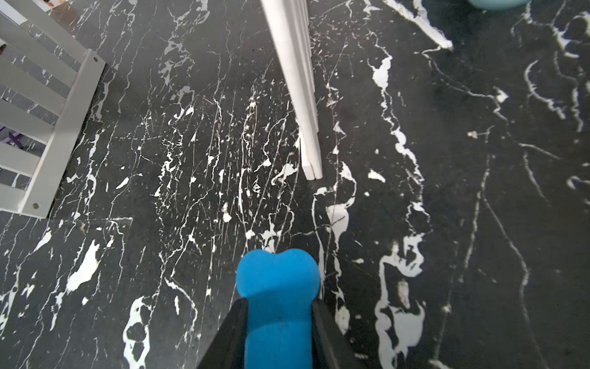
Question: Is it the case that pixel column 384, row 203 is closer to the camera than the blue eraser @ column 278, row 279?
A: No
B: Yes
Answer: A: No

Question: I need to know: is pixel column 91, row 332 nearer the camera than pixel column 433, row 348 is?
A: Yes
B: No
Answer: B: No

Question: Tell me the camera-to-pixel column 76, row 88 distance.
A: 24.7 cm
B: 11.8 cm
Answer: A: 24.7 cm

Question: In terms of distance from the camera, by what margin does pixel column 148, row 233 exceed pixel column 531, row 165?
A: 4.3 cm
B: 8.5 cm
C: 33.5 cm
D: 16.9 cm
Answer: A: 4.3 cm

